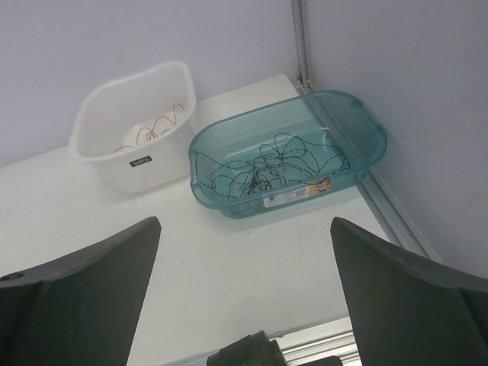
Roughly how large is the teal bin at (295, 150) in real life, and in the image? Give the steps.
Physical span ≈ 36.8 cm
Edges: (190, 181), (379, 125)
Span in pixels = √((379 − 190)² + (181 − 125)²) = 197 px
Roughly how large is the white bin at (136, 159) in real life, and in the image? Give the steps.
Physical span ≈ 26.6 cm
Edges: (72, 156), (193, 112)
Span in pixels = √((193 − 72)² + (156 − 112)²) = 129 px
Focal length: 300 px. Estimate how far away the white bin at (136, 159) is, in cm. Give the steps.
Depth = focal length × physical span ÷ span in pixels = 300 × 26.6 ÷ 129 = 61.9 cm
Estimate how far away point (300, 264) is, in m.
0.49
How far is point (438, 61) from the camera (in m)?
0.36
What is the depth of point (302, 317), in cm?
43.9
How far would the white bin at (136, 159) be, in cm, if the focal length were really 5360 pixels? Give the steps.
Depth = focal length × physical span ÷ span in pixels = 5360 × 26.6 ÷ 129 = 1105.2 cm
